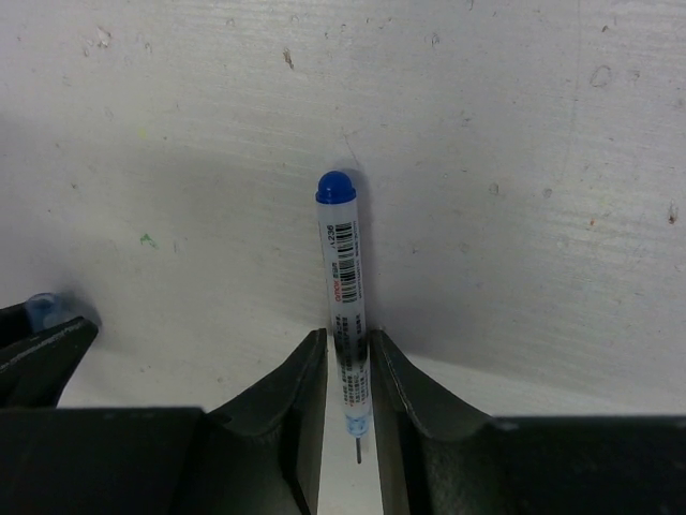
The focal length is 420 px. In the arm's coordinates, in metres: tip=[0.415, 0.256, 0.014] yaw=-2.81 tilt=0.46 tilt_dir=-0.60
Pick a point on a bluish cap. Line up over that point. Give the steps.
Bluish cap: pixel (334, 190)
Going straight down, the gripper lands at: (347, 314)
Offset right in the picture ≈ 0.000 m
Offset up in the picture ≈ 0.050 m
Picture right, in the arm's axes = (cos(yaw), sin(yaw)) = (cos(-2.81), sin(-2.81)) = (-0.946, -0.326)
Picture up, in the arm's axes = (-sin(yaw), cos(yaw)) = (0.326, -0.946)
Move = offset right × picture right + offset up × picture up = 0.000 × (-0.946, -0.326) + 0.050 × (0.326, -0.946) = (0.016, -0.047) m
Goal = tip + move = (0.415, 0.256) + (0.016, -0.047) = (0.431, 0.209) m
Distance to move = √(0.016² + (-0.047)²) = 0.050 m
Lined up already (within 0.02 m)? 0.050 ≥ 0.02, so no
